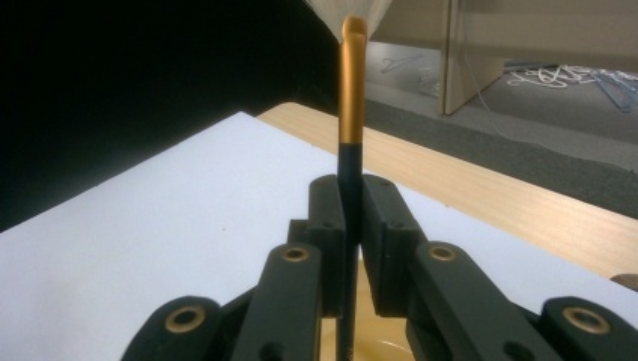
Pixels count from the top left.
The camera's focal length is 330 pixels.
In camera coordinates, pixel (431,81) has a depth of 199cm.
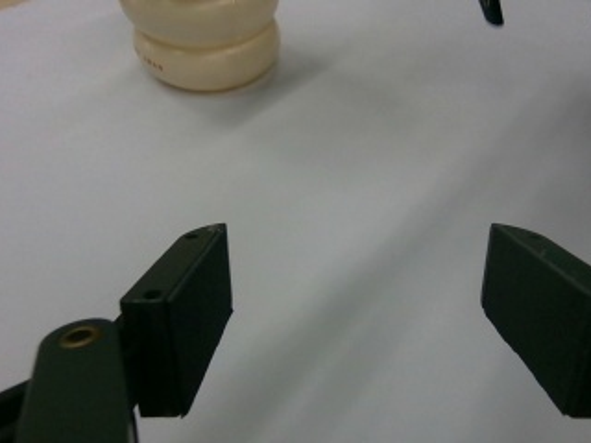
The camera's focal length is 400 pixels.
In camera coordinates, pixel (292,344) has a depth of 18cm.
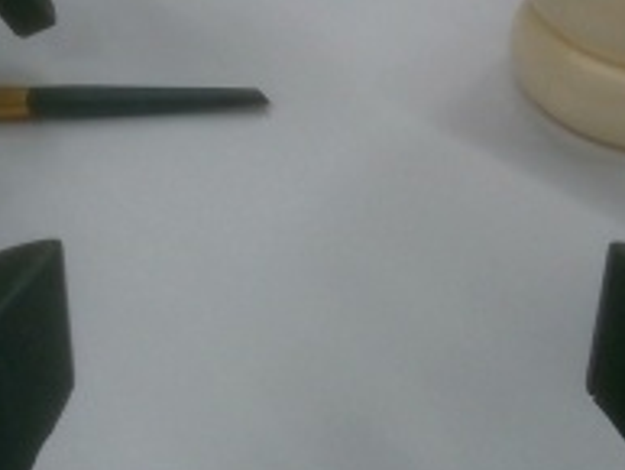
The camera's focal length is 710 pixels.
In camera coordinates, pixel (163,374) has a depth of 21cm.
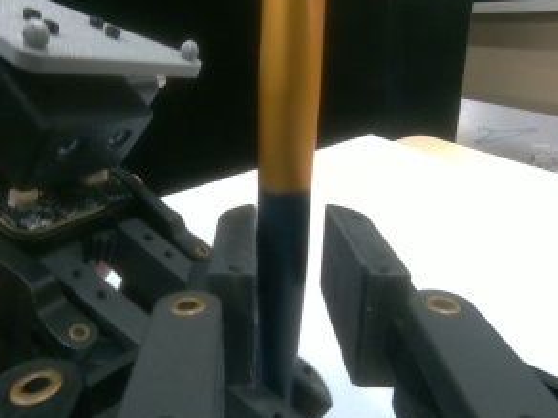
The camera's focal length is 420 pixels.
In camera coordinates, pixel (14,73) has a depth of 11cm.
